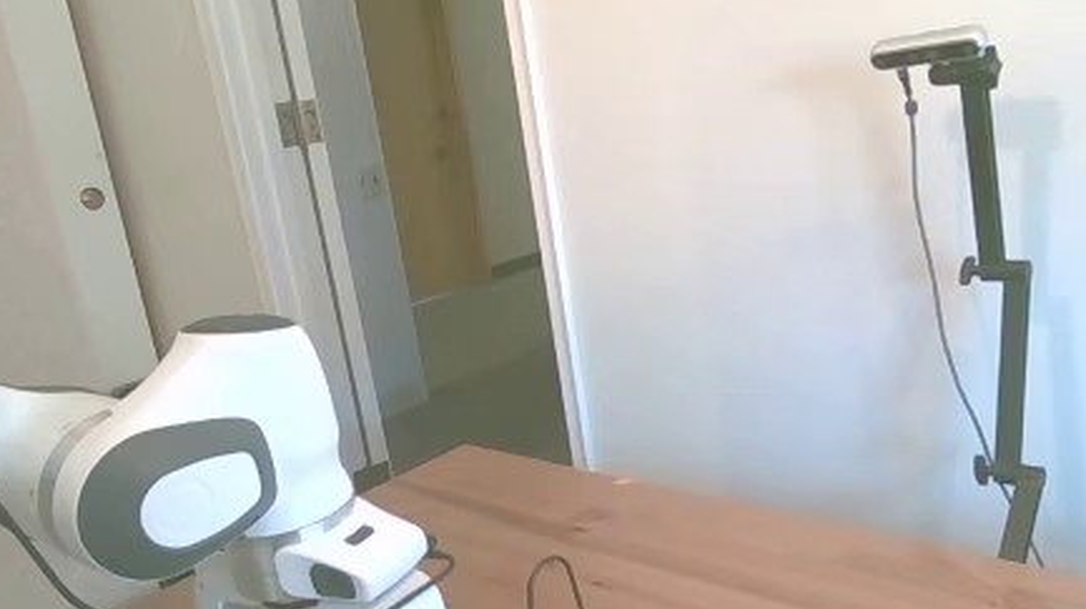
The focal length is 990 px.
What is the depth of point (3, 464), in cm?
57.9
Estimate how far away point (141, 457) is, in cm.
52.9
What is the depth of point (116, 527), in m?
0.523
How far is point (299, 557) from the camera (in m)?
0.614
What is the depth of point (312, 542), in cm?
62.3
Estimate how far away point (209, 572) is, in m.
0.687
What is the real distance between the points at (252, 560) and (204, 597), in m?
0.106
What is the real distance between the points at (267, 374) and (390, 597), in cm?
15.8
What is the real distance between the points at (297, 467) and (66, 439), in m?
0.127
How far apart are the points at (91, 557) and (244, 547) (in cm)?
10.0
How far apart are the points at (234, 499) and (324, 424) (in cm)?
8.1
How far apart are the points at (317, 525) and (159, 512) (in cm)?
11.1
